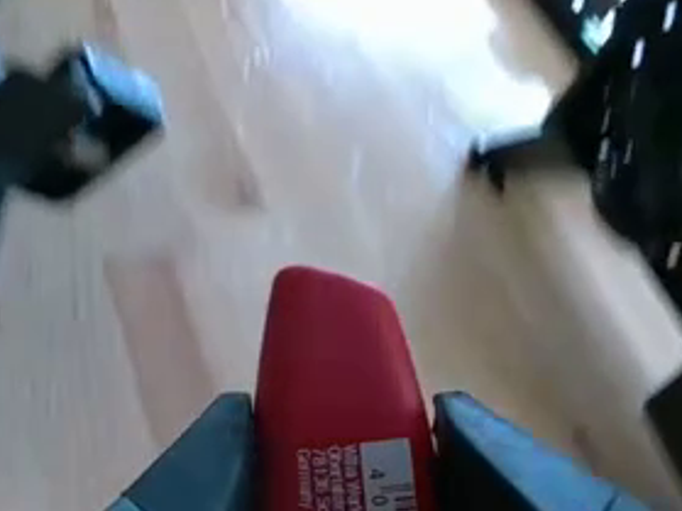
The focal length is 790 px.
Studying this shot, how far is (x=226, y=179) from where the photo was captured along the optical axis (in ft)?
1.236

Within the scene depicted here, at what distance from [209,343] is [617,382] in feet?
0.709

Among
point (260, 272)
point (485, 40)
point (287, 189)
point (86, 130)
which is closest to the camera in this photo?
point (86, 130)

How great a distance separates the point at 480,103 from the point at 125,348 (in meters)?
0.312

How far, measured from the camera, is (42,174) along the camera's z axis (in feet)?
0.835

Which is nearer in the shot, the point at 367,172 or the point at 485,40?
the point at 367,172

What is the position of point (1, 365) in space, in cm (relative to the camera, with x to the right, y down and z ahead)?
(-12.1, 3.9, 26.9)

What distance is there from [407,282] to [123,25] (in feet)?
0.662

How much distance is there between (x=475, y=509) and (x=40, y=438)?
0.703 feet

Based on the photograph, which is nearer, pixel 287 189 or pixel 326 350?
pixel 326 350

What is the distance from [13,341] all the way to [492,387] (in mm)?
212

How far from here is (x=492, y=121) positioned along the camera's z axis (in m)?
0.514

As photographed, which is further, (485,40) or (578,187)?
(485,40)

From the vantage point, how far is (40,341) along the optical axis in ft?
0.924

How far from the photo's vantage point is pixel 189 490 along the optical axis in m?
0.074

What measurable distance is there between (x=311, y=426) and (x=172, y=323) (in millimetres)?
227

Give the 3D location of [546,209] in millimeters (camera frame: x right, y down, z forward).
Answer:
(119, -27, 479)

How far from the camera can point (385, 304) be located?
0.104 metres

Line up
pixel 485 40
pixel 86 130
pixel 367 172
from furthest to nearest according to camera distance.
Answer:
pixel 485 40 → pixel 367 172 → pixel 86 130

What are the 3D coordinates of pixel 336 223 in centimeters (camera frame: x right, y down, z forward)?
(-0.3, -1.5, 39.2)

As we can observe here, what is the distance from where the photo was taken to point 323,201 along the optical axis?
398 millimetres

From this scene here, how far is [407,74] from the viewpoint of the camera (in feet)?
1.663

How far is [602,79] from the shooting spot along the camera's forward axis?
0.461 m
